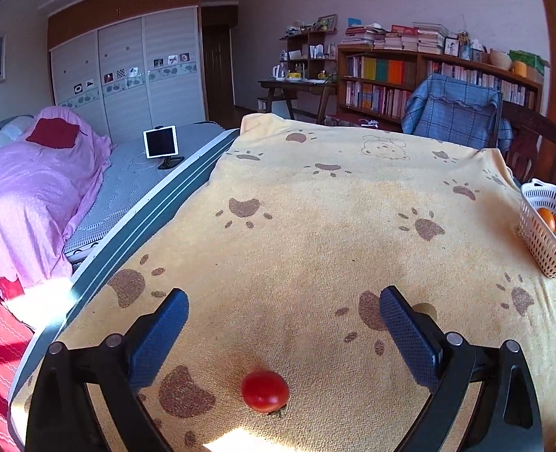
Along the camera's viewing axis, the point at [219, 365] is 15.0 centimetres out.
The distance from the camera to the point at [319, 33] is 190.3 centimetres.
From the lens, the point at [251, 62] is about 372.1 centimetres away.
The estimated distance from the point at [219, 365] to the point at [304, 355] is 6.3 centimetres.
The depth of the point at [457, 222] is 26.2 centimetres.
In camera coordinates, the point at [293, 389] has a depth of 13.6 centimetres.
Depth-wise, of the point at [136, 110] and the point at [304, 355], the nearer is the point at [304, 355].
